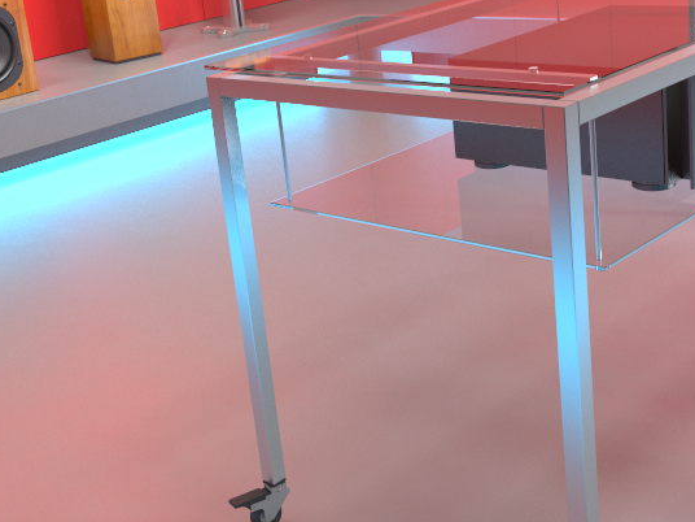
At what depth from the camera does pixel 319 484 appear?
5.96 feet

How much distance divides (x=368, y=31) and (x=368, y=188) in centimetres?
22

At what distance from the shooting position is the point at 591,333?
2.23 m

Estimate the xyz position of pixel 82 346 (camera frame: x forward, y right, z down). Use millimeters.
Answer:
(2426, -561, 179)

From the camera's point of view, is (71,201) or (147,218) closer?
(147,218)

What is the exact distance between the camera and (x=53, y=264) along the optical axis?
2.95 m

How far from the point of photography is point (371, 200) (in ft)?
5.13

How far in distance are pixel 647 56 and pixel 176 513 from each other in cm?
100

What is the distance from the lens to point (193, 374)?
224 centimetres

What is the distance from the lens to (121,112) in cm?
401

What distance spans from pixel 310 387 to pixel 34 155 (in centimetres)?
223

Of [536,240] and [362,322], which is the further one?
[362,322]

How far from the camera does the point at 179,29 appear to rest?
5026 millimetres

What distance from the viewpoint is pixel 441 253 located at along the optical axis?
8.94ft

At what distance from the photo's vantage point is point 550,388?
2.04m

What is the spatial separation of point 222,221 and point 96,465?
128 cm

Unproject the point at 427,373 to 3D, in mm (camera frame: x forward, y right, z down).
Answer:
(2143, 146, 205)

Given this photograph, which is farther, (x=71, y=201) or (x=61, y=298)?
(x=71, y=201)

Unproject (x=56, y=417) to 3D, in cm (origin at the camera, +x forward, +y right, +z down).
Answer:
(213, -54, 29)

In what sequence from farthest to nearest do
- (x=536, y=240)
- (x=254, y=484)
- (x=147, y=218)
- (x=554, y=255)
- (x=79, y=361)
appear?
(x=147, y=218) > (x=79, y=361) > (x=254, y=484) > (x=536, y=240) > (x=554, y=255)

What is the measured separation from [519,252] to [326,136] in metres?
2.64

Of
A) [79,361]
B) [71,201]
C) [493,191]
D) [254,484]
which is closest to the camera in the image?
[493,191]

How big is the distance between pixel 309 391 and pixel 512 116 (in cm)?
105
